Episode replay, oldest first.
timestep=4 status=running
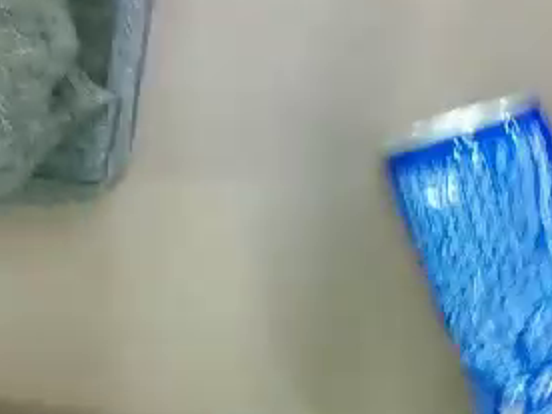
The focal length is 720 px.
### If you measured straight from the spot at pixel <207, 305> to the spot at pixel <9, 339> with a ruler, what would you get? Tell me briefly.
approx 75 millimetres

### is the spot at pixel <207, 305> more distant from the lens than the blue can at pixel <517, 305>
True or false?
true

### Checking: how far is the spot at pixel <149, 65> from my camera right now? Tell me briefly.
238 millimetres, roughly.

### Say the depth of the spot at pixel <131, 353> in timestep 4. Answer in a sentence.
It's 249 millimetres away.

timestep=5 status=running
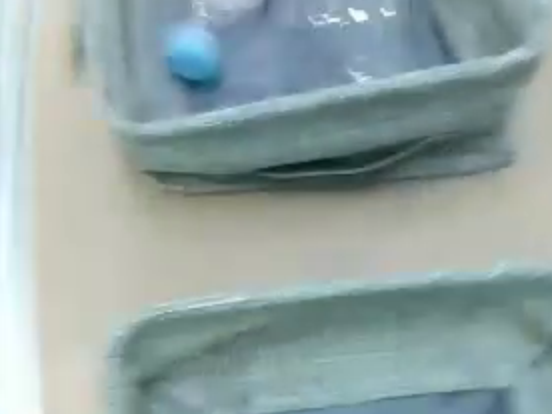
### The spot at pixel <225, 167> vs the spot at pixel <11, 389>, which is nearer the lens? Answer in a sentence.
Pretty sure it's the spot at pixel <225, 167>.

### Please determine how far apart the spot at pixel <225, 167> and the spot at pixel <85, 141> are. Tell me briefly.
Somewhere around 110 millimetres.

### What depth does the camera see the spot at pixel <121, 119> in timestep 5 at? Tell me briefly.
Maybe 349 millimetres.

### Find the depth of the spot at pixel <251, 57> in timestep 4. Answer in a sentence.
I'd estimate 236 millimetres.

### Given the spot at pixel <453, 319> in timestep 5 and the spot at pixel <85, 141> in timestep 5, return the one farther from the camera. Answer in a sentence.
It would be the spot at pixel <85, 141> in timestep 5.

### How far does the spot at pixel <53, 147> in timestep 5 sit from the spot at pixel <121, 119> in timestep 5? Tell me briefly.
roughly 98 millimetres

